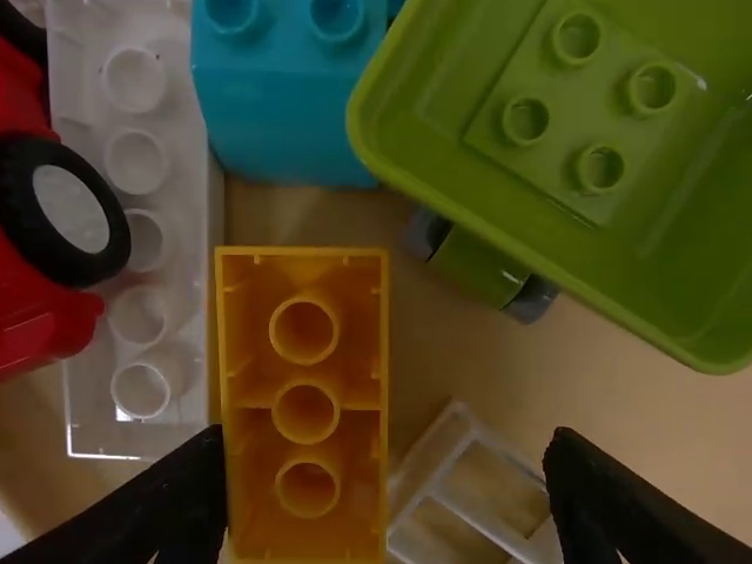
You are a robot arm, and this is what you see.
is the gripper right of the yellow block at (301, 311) yes
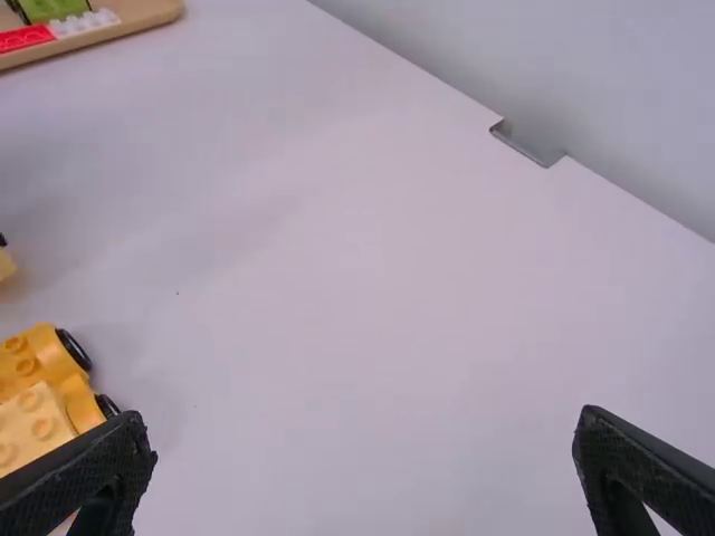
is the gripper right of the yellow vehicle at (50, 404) yes
